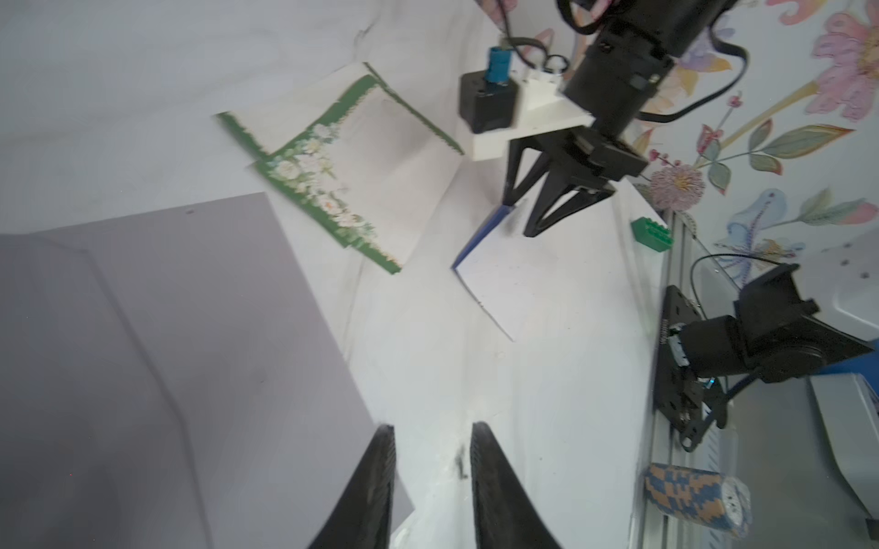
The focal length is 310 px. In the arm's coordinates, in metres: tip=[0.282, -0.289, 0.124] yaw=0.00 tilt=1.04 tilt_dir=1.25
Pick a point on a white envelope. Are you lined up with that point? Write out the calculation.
White envelope: pixel (514, 280)
Where the gripper would land if lowered vertically: (345, 442)
Gap right in the picture: about 0.150 m
Gap up in the picture: about 0.132 m
Picture right, in the arm's axes = (cos(yaw), sin(yaw)) = (cos(0.00), sin(0.00)) = (1.000, 0.000)
Picture up, in the arm's axes = (-sin(yaw), cos(yaw)) = (0.000, 1.000)
Move = gap right * picture right + gap up * picture up = 0.150 * (1.000, 0.000) + 0.132 * (0.000, 1.000) = (0.150, 0.132) m
Target = tip + move = (0.282, -0.289) + (0.150, 0.132) = (0.432, -0.157) m
Distance to move = sqrt(0.150^2 + 0.132^2) = 0.200 m
Lined up (within 0.02 m)? 0.200 >= 0.02, so no
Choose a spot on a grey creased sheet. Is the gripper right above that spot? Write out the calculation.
Grey creased sheet: pixel (166, 333)
Where the gripper would land if lowered vertically: (345, 442)
Gap right in the picture: about -0.101 m
Gap up in the picture: about 0.048 m
Picture right, in the arm's axes = (cos(yaw), sin(yaw)) = (cos(0.00), sin(0.00)) = (1.000, 0.000)
Picture up, in the arm's axes = (-sin(yaw), cos(yaw)) = (0.000, 1.000)
Move = gap right * picture right + gap up * picture up = -0.101 * (1.000, 0.000) + 0.048 * (0.000, 1.000) = (-0.101, 0.048) m
Target = tip + move = (0.282, -0.289) + (-0.101, 0.048) = (0.181, -0.241) m
Distance to move = sqrt((-0.101)^2 + 0.048^2) = 0.112 m
Lined up (within 0.02 m)? 0.112 >= 0.02, so no
